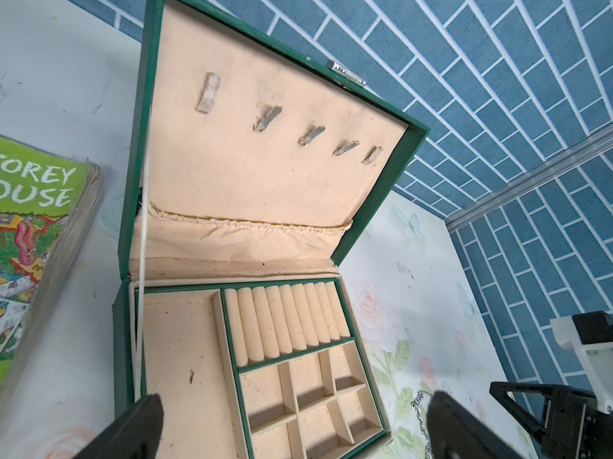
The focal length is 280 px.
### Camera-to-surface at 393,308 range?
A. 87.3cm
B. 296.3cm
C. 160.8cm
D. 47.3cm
D

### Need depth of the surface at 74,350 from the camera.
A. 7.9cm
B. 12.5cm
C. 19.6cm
C

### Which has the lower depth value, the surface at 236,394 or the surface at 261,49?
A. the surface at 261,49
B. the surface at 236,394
A

